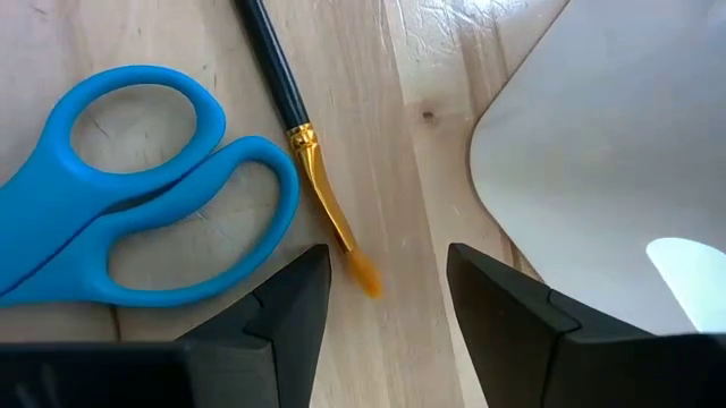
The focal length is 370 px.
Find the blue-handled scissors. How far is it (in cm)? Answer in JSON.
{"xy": [59, 231], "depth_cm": 7.5}
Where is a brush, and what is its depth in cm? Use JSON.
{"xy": [303, 154], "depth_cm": 10.4}
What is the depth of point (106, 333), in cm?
8.4
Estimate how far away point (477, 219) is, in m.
0.14
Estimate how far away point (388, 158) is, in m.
0.12
